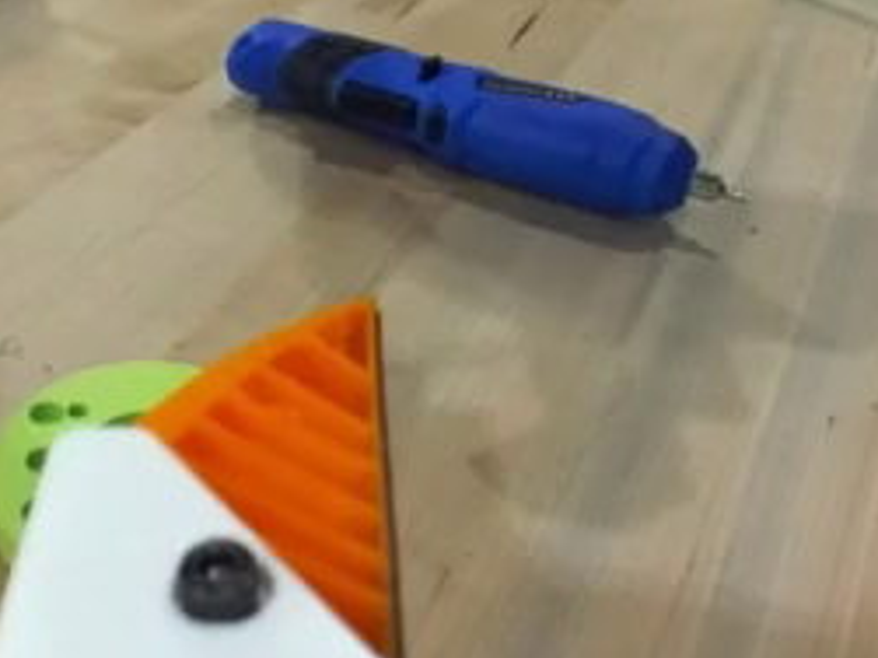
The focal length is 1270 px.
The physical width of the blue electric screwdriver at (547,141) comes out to 4.2 cm.
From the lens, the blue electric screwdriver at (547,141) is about 51.7 cm away.
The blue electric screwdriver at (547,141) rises 3.9 cm from the work surface.
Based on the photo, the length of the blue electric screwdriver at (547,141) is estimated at 22.8 cm.
